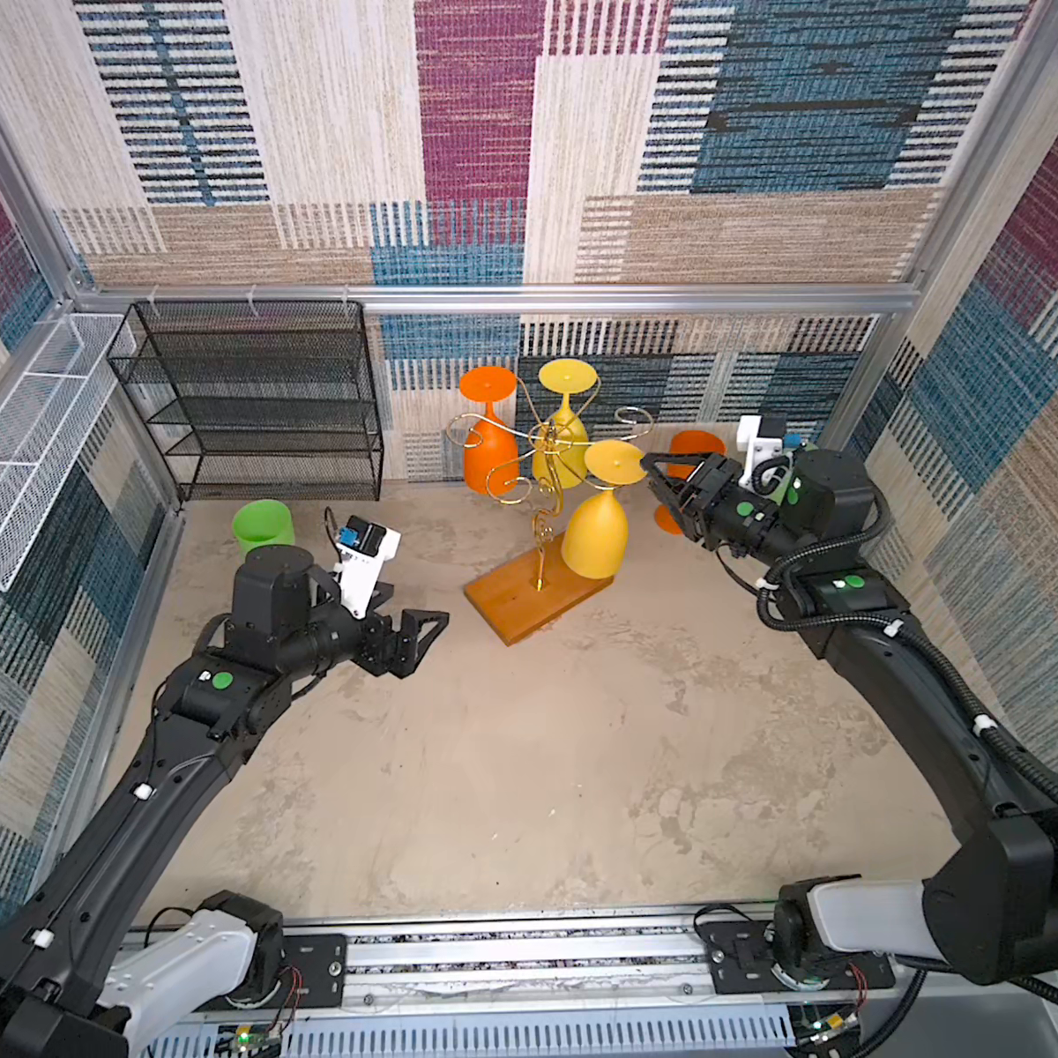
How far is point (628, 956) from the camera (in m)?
0.769
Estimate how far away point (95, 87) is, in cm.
76.6
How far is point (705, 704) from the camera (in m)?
0.966
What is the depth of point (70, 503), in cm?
96.1
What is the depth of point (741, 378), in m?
1.127
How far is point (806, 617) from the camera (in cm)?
58.6
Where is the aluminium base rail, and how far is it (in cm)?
(610, 989), 73.9 cm
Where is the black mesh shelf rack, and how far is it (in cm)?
(247, 400), 113.0 cm
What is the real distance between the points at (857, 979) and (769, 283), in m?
0.902
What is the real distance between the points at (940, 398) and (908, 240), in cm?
22.8
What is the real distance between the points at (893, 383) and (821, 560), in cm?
63.1
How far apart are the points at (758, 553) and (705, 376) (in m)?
0.563
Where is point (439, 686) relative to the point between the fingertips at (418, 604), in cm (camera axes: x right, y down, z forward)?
1.3, 14.0, 24.2
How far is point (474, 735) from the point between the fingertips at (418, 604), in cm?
28.9
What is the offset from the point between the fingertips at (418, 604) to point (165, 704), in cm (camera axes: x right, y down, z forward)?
-17.4, 5.7, -23.1
